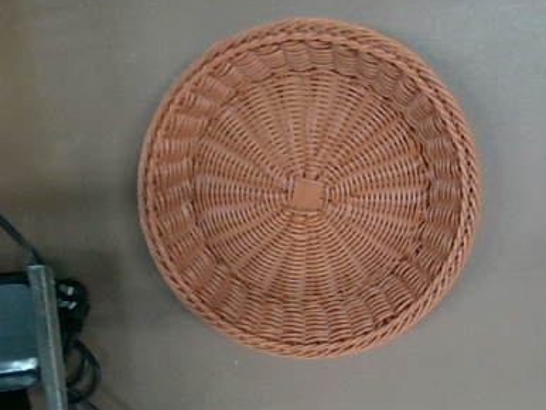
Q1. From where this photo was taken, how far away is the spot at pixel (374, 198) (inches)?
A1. Approx. 20.0 in.

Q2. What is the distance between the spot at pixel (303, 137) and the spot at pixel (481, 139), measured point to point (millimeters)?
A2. Approx. 162 mm.

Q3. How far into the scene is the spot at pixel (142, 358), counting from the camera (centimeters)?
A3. Approx. 58.4 cm.

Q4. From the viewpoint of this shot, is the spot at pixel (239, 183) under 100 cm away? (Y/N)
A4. Y.

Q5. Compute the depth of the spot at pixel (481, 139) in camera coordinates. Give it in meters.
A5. Approx. 0.498 m.

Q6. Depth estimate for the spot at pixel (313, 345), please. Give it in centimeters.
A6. Approx. 50.4 cm.

